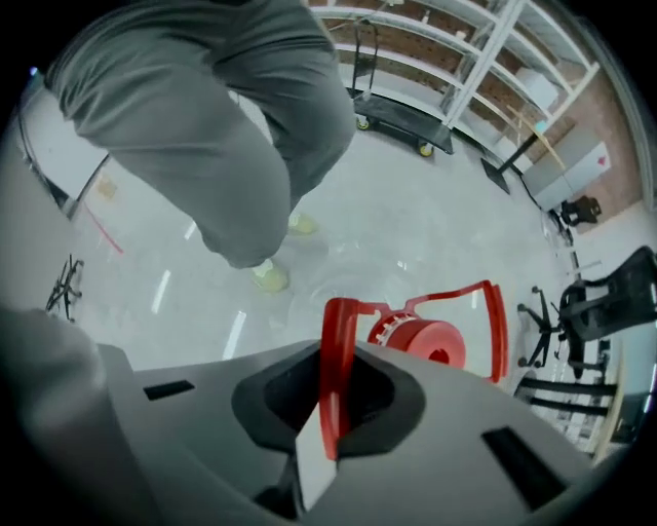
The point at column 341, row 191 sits 78.1 centimetres from the camera.
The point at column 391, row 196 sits 80.2 centimetres from the camera.
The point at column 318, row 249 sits 68.9 centimetres from the camera.
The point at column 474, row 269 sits 72.2 centimetres from the camera.
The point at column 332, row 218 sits 73.2 centimetres from the camera.
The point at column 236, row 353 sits 55.5 centimetres from the camera.
